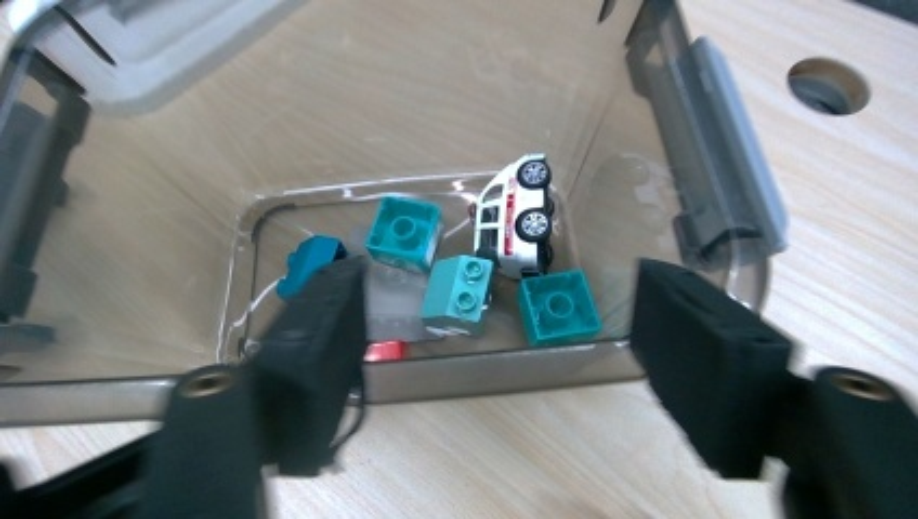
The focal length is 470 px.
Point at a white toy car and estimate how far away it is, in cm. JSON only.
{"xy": [512, 210], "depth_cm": 22.8}
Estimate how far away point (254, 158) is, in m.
0.303
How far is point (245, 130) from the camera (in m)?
0.313
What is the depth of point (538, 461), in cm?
22.5
